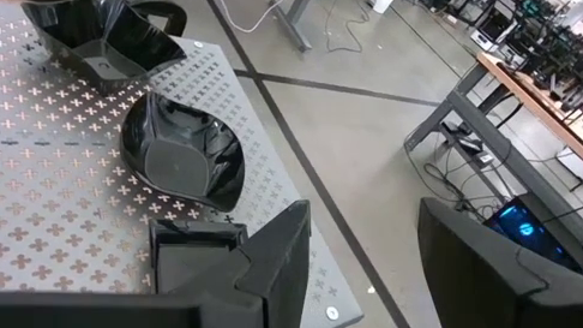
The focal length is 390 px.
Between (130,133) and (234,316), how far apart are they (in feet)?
0.787

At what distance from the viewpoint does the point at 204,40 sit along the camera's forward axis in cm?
243.8

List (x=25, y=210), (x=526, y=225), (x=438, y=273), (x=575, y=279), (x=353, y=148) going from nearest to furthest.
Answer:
(x=575, y=279) < (x=438, y=273) < (x=25, y=210) < (x=526, y=225) < (x=353, y=148)

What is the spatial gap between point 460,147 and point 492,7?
3.642 metres

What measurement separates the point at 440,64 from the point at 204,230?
16.655 ft

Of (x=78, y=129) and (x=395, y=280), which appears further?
(x=395, y=280)

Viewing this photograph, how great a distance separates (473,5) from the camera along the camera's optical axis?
17.527 ft

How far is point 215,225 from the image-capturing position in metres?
0.265

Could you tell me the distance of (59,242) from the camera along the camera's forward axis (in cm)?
22.3

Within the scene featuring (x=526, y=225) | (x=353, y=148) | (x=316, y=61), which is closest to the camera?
(x=526, y=225)

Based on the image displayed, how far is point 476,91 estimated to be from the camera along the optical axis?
2857 mm

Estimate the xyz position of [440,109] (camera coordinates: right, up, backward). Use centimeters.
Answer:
(103.9, 37.5, -260.2)

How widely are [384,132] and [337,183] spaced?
0.868 meters

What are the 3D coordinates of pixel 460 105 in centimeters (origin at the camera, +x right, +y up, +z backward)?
(111.8, 38.9, -246.8)

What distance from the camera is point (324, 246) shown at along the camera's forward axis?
0.314 meters

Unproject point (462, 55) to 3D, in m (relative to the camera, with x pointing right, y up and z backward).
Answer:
(2.517, 1.588, -5.444)

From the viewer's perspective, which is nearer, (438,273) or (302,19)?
(438,273)

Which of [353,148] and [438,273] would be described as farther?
[353,148]

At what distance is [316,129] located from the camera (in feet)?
7.746

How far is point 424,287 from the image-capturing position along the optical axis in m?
1.871

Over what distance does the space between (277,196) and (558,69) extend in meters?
2.863

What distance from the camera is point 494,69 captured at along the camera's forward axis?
2.211 meters

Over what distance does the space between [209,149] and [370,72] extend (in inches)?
130.36
